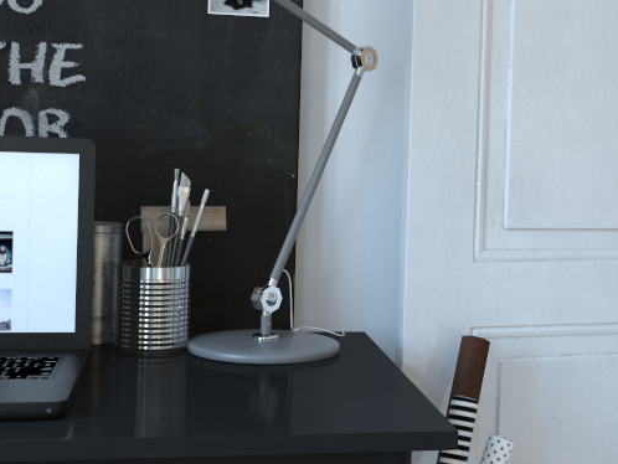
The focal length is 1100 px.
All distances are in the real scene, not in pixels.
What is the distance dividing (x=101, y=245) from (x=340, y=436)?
25.3 inches

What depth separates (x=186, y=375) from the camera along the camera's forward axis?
1.51m

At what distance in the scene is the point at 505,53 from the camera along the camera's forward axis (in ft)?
6.08

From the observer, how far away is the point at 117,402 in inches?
53.3

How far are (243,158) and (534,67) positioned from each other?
52cm

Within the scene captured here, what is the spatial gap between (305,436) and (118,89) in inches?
33.8

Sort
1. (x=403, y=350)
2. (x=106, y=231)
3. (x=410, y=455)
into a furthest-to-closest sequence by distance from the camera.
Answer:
(x=403, y=350) > (x=106, y=231) > (x=410, y=455)

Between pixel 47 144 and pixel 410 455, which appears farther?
pixel 47 144

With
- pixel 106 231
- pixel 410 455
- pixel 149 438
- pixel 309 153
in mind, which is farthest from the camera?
pixel 309 153

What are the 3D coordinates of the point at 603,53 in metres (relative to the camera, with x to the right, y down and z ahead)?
(0.52, -0.31, 1.89)

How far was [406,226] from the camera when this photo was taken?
5.98ft

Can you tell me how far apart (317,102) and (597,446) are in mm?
794

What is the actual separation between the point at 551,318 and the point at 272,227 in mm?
512

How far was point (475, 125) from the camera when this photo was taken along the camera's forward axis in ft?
6.04

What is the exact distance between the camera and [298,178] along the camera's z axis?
1975mm

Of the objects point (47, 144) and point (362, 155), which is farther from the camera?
point (362, 155)

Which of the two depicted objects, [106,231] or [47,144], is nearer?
[47,144]

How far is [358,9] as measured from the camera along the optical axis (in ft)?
6.44

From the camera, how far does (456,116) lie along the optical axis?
1829 mm

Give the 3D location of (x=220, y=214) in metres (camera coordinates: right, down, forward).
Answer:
(-0.14, -0.03, 1.78)

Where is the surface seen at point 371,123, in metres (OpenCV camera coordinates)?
(0.11, -0.20, 1.98)

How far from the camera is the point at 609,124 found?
6.26 ft

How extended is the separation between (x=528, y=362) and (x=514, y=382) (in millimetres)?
42
